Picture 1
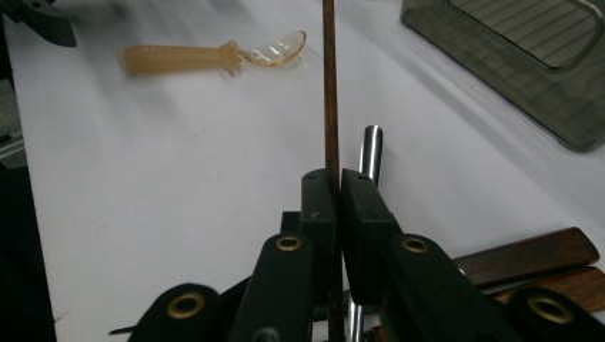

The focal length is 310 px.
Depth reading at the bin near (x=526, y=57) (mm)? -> 161 millimeters
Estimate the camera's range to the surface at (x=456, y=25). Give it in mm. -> 187 millimeters
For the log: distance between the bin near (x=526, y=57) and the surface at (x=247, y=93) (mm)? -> 160 millimeters
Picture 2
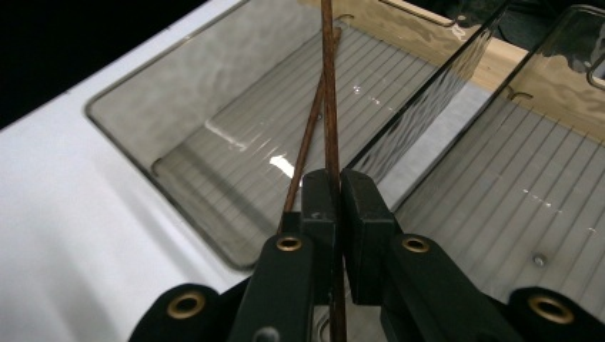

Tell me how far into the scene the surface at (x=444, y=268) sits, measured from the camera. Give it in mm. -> 62 millimeters
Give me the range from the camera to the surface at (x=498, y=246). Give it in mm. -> 198 millimeters
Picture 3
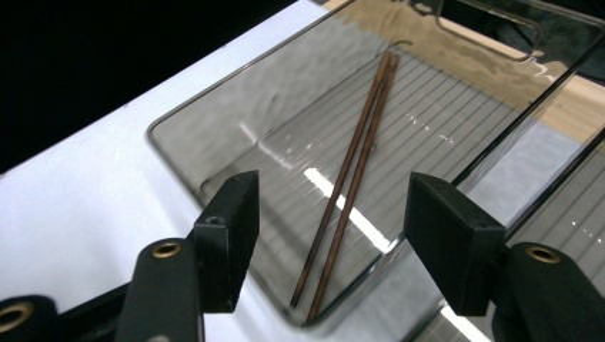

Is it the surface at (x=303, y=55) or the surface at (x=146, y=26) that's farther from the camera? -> the surface at (x=146, y=26)
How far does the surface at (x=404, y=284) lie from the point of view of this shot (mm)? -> 197 millimeters
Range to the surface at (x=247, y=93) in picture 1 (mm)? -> 204 millimeters
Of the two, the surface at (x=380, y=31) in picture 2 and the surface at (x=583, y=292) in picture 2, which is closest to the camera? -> the surface at (x=583, y=292) in picture 2
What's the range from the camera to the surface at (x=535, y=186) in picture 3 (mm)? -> 219 millimeters
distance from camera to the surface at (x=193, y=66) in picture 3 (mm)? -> 342 millimeters
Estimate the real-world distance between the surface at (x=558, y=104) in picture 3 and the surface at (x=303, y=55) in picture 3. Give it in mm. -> 209 millimeters
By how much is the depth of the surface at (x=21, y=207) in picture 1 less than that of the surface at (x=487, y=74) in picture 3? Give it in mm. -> 60 millimeters
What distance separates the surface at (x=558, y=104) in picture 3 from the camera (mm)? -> 248 millimeters
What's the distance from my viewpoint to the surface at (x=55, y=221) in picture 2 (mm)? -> 238 millimeters
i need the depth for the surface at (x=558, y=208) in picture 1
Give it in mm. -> 149 millimeters
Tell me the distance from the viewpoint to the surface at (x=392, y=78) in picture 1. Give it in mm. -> 200 millimeters
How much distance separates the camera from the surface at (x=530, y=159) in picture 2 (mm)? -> 225 millimeters
